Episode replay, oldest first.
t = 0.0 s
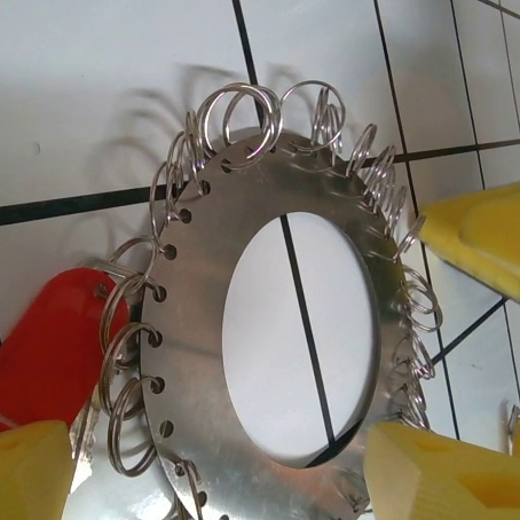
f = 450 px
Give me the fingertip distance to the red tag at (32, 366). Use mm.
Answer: about 42 millimeters
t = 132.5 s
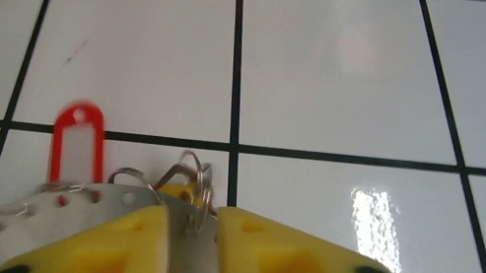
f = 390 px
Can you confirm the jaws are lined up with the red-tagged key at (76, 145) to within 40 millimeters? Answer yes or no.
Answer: no
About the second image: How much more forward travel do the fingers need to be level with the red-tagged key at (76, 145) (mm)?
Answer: about 68 millimeters
